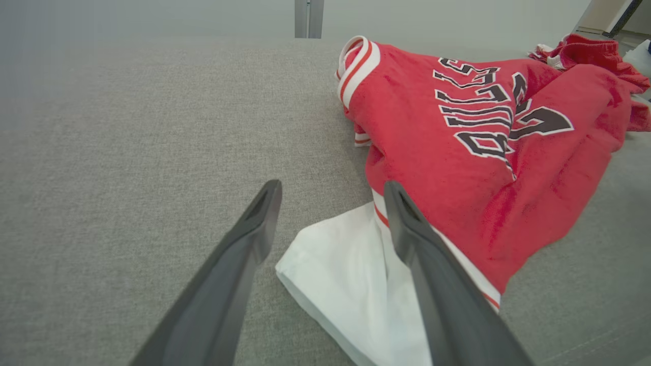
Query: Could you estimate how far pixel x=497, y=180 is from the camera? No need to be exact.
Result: 16 cm
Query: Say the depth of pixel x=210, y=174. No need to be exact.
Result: 18 cm
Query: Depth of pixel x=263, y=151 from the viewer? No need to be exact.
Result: 20 cm
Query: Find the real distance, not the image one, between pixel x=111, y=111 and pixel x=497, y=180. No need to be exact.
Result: 31 cm
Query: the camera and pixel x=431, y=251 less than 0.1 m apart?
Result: yes
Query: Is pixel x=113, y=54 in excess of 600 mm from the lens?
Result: no
